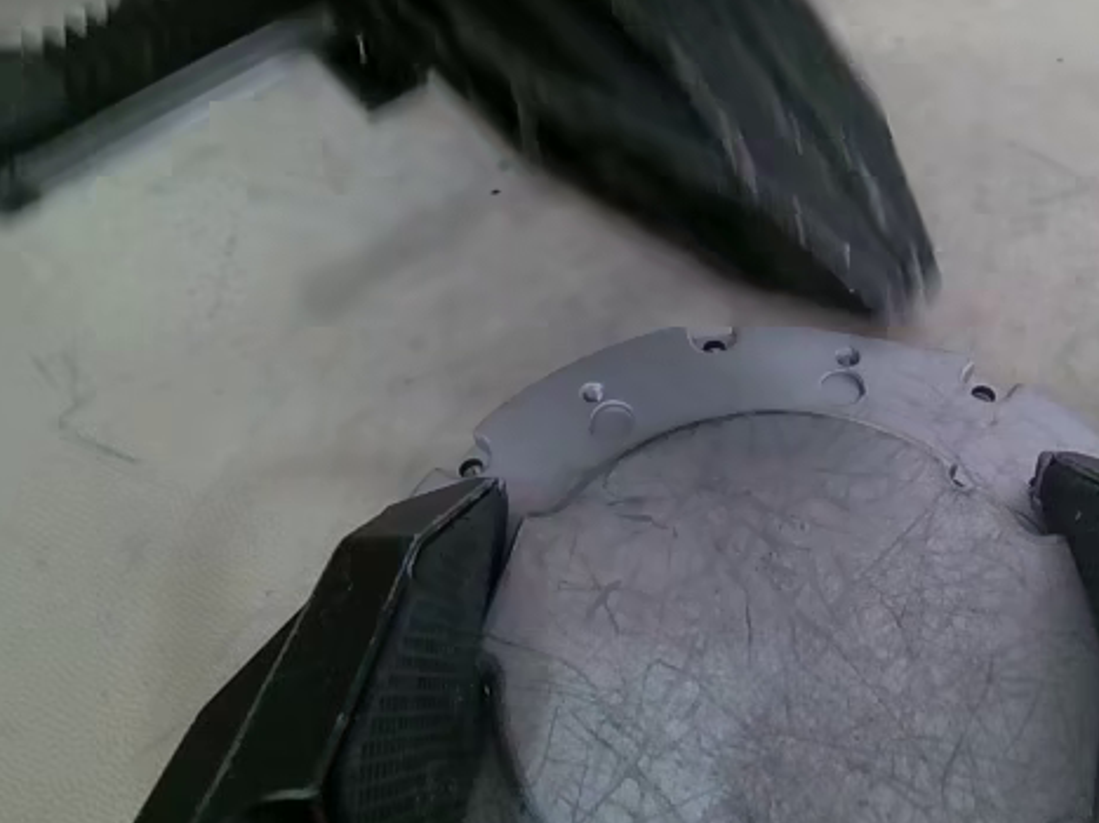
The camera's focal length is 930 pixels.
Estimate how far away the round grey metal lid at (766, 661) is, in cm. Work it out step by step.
Physical size ≈ 5.7 cm
Edge pixels: (497, 661), (1097, 661)
Size in pixels = 1097 - 497 = 600 px
Depth = focal length * physical size / size in pixels = 930 * 5.7 / 600 = 8.8 cm
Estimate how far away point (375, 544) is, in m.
0.08
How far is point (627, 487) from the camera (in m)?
0.10
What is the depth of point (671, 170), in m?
0.10
